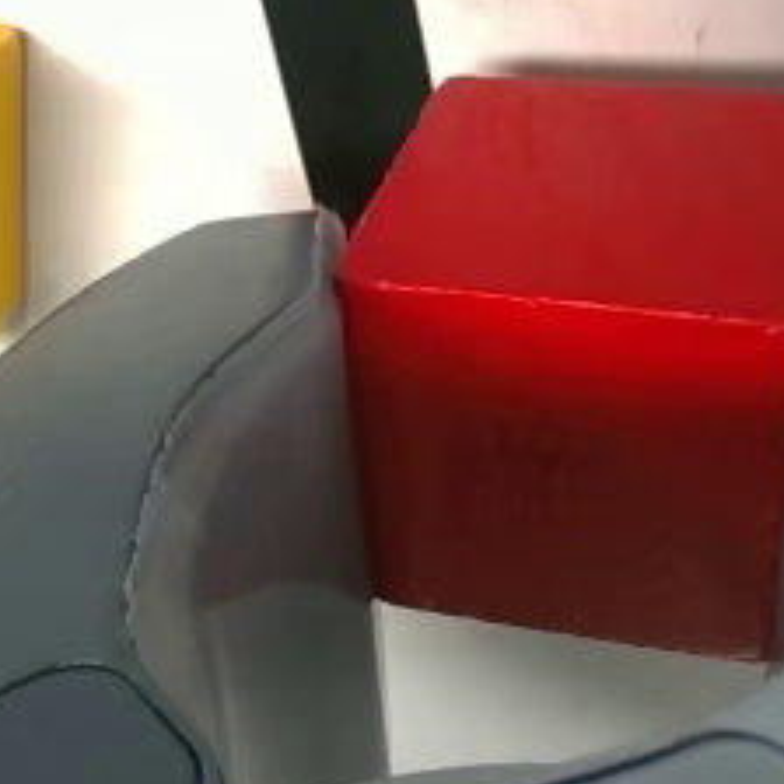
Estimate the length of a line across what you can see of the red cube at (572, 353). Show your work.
True size ≈ 5.4 cm
Opposite edges: (534, 627), (612, 79)
Size in the image = √((612 − 534)² + (627 − 79)²) = 554 px
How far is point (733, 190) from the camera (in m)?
0.12
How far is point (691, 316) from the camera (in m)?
0.11
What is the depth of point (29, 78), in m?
0.17
